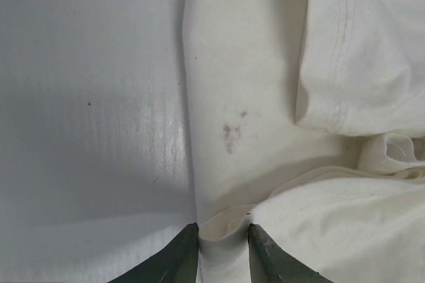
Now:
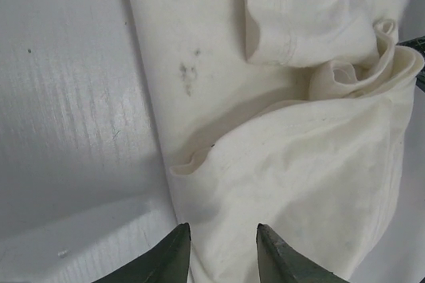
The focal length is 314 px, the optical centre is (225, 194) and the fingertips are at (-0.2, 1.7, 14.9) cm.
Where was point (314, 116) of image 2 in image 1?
[361, 190]
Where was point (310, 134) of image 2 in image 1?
[355, 203]
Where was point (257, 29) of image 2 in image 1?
[306, 97]
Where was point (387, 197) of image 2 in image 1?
out of view
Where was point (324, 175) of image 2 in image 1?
[368, 246]
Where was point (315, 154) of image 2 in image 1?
[358, 223]
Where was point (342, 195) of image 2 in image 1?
[386, 270]
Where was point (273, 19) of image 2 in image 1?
[325, 89]
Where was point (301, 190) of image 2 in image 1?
[339, 258]
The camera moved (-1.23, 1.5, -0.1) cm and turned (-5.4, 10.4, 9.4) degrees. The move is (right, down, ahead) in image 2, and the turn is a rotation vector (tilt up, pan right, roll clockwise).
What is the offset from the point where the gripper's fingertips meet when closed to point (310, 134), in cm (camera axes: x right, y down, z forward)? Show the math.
Same point in image 1: (355, 203)
Lens distortion: small
With the camera's turn undone = (355, 203) rotated by (5.4, -10.4, -9.4) degrees = (290, 158)
Shift in y = 158 − 134 = 24 px
Pixels from centre = 158 − 194 = -36 px
Depth = (focal length × move down − pixels from centre × move ahead) ÷ shift = (314 × 1.5 − (-36) × (-0.1)) ÷ 24 = (471 − 3.6) ÷ 24 = 467.4 ÷ 24 = 19.5 cm
Right of the camera = (x − centre x) × depth ÷ focal length = (310 − 225) × 19.5 ÷ 314 = 5.3 cm
Down from the camera = (y − centre y) × depth ÷ focal length = (134 − 194) × 19.5 ÷ 314 = -3.7 cm
From the fingertips = (right, down, depth) − fingertips = (5.3, -3.7, 19.5) − (-0.2, 1.7, 14.9) = (5.5, -5.4, 4.6) cm
Between the fingers? no
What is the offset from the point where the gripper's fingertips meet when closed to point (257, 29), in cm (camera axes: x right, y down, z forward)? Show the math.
Same point in image 1: (306, 97)
Lens distortion: small
With the camera's turn undone = (306, 97) rotated by (5.4, -10.4, -9.4) degrees = (230, 59)
Shift in y = 59 − 29 = 30 px
Pixels from centre = 59 − 194 = -135 px
Depth = (focal length × move down − pixels from centre × move ahead) ÷ shift = (314 × 1.5 − (-135) × (-0.1)) ÷ 30 = (471 − 13.5) ÷ 30 = 457.5 ÷ 30 = 15.2 cm
Right of the camera = (x − centre x) × depth ÷ focal length = (257 − 225) × 15.2 ÷ 314 = 1.5 cm
Down from the camera = (y − centre y) × depth ÷ focal length = (29 − 194) × 15.2 ÷ 314 = -8.0 cm
From the fingertips = (right, down, depth) − fingertips = (1.5, -8.0, 15.2) − (-0.2, 1.7, 14.9) = (1.7, -9.7, 0.3) cm
Between the fingers? no
